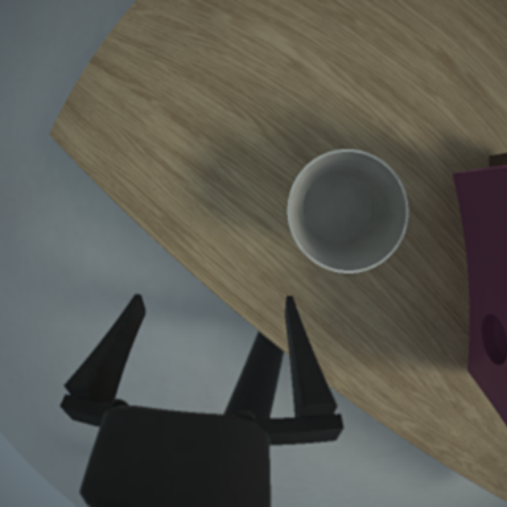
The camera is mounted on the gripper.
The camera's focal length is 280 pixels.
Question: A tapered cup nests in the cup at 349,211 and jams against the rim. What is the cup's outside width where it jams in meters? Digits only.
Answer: 0.066

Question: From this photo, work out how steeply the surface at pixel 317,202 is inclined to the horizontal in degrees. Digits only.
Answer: 0

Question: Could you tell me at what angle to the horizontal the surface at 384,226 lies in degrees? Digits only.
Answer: 84

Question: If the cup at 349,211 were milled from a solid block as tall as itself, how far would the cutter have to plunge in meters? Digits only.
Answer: 0.064

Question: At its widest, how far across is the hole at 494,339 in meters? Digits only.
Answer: 0.044

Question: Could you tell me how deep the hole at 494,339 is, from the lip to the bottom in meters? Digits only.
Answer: 0.014

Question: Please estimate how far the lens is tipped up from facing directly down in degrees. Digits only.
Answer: 16

